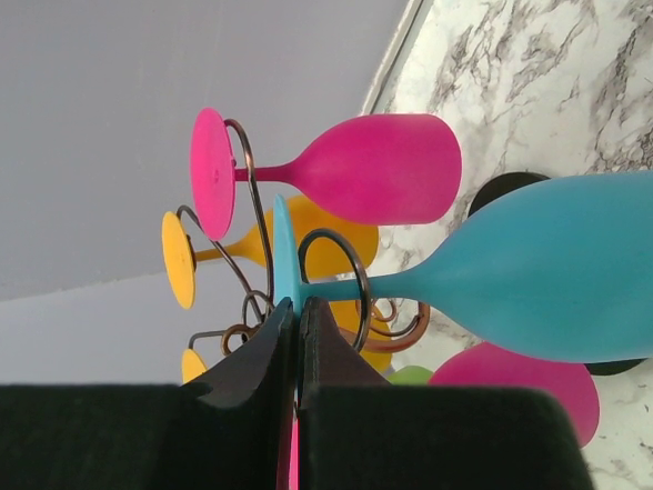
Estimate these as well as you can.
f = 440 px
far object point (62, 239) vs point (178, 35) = point (62, 239)
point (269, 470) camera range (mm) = 61
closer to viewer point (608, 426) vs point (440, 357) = point (608, 426)
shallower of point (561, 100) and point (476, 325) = point (476, 325)
